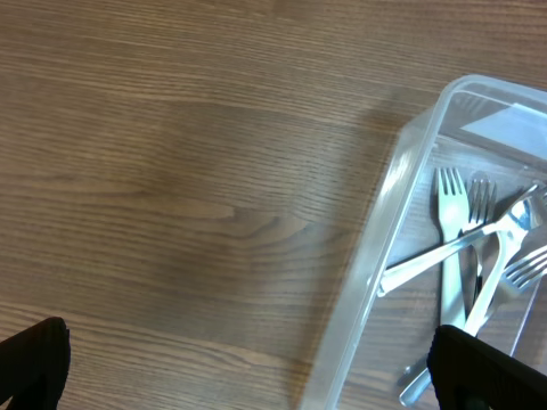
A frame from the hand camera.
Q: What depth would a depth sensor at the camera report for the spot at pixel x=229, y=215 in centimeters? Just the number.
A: 32.9
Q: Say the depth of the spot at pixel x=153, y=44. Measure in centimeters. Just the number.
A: 32.4
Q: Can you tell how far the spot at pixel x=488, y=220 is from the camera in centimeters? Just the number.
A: 33.7
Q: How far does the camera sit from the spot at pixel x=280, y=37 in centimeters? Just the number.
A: 32.8
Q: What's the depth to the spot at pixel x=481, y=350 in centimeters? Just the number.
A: 7.9
